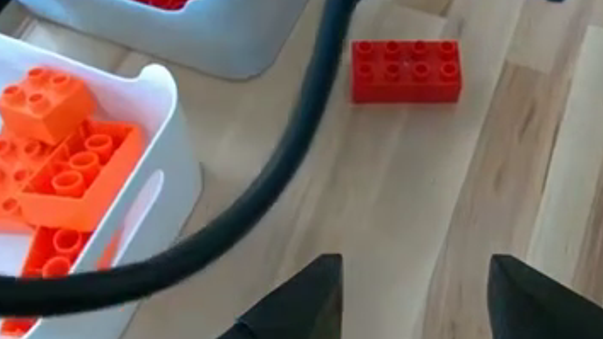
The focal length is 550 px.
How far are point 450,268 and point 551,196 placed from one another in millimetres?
71

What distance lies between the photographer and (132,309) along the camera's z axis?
0.283m

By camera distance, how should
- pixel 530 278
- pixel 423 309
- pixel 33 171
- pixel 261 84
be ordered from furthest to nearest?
pixel 261 84 → pixel 33 171 → pixel 423 309 → pixel 530 278

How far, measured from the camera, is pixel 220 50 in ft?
1.034

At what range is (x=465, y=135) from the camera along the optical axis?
31.2 centimetres

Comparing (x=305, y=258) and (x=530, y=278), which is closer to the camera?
(x=530, y=278)

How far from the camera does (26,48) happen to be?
0.296m

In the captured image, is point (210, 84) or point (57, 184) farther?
point (210, 84)

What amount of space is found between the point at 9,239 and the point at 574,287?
296 mm

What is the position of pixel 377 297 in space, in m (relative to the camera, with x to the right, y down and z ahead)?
(0.039, 0.065, 0.278)

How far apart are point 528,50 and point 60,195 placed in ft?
0.904

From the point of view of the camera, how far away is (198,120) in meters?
0.335

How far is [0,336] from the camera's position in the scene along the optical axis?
10.86 inches

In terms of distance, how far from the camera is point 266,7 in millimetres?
301

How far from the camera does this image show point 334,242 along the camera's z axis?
0.962 feet

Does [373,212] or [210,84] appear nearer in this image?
[373,212]

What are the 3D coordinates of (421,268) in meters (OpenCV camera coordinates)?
(0.063, 0.052, 0.282)

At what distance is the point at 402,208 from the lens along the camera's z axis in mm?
297

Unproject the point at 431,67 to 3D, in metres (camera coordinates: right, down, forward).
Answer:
(0.076, -0.059, 0.314)

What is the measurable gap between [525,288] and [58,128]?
26.5 cm

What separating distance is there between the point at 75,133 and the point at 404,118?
0.583ft

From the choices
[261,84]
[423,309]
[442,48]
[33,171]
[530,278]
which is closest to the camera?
[530,278]

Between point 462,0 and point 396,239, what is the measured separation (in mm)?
171
